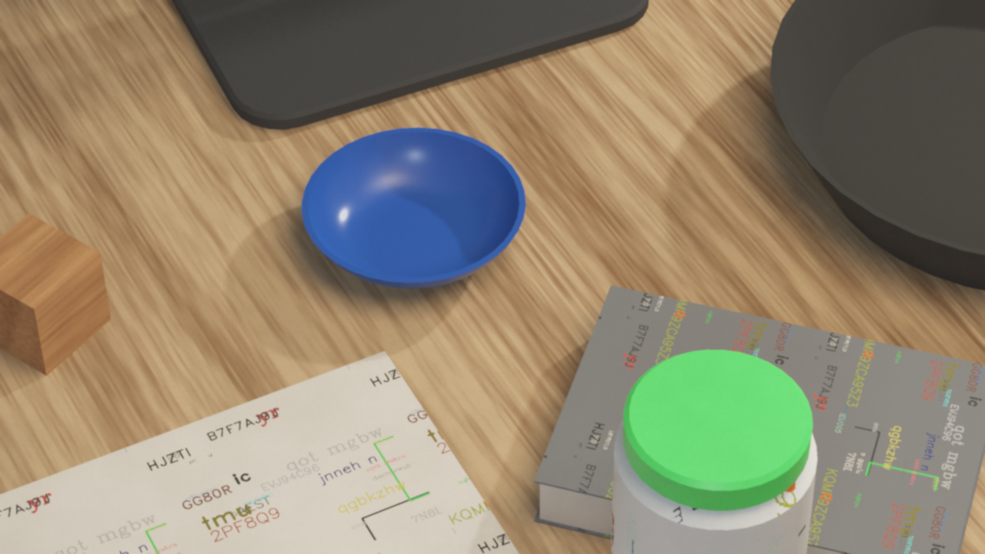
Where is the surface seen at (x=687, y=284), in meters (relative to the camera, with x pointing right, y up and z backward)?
(0.088, -0.003, -1.237)

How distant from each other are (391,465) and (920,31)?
375 mm

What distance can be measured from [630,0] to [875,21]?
0.121 m

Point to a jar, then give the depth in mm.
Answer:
(713, 459), 968 mm

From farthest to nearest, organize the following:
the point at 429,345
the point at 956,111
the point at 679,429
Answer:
the point at 956,111, the point at 429,345, the point at 679,429

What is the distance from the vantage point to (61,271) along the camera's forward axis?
1.187 metres

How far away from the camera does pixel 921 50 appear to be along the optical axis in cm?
134.2

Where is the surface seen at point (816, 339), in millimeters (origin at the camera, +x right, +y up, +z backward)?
(139, -27, -1176)

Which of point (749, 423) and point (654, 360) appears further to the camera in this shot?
point (654, 360)

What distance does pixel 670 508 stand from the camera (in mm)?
975

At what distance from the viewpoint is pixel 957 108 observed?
1312 mm

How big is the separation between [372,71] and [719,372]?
1.253ft

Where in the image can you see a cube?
[48,294]

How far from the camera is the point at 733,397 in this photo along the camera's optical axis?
0.989m

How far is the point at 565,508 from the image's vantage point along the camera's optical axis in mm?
1130

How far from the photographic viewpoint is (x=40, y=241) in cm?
120.0

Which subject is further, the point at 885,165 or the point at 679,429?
the point at 885,165

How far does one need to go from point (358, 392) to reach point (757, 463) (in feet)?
0.892

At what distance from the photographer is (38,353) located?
1193mm
